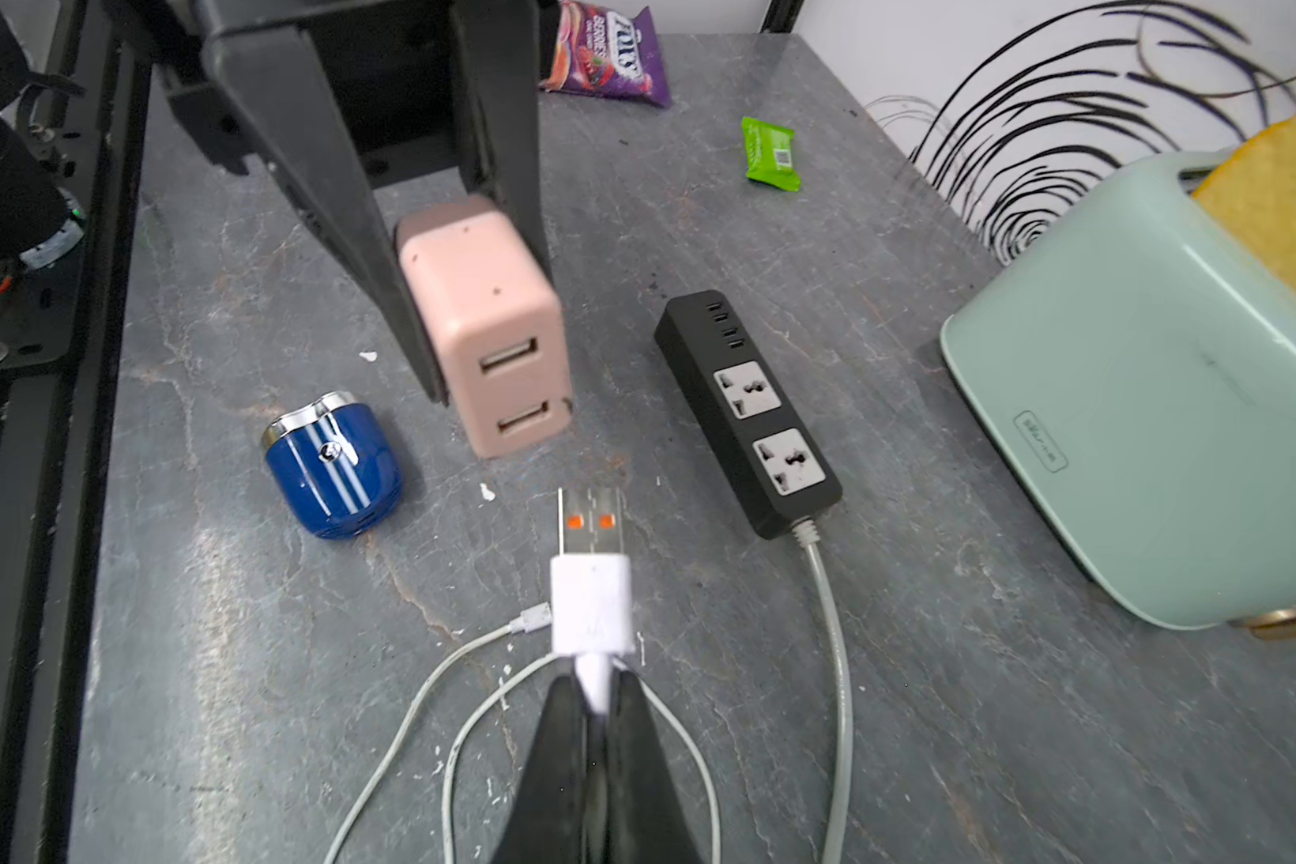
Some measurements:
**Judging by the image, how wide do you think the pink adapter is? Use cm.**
Approximately 2.6 cm.

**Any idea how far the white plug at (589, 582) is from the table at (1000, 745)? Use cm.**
Approximately 32.7 cm.

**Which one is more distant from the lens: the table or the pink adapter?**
The table.

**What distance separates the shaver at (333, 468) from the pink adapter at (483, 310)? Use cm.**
Approximately 20.7 cm.

